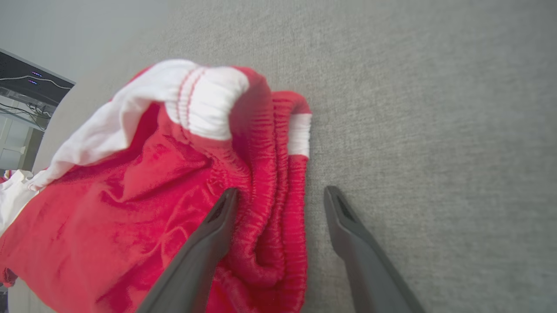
1. What's the 3D distance the surface at column 438, row 242 to the surface at column 397, row 105?
approx. 5.1 centimeters
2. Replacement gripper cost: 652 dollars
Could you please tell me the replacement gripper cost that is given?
652 dollars
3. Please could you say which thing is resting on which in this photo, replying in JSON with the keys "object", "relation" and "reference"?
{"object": "red and white fabric", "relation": "on", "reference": "grey surface"}
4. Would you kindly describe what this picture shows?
A piece of red and white fabric lies bunched up on a plain grey surface, with two dark gripper fingers reaching in from the bottom edge.
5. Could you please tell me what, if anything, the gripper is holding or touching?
Possibly touching the red and white fabric
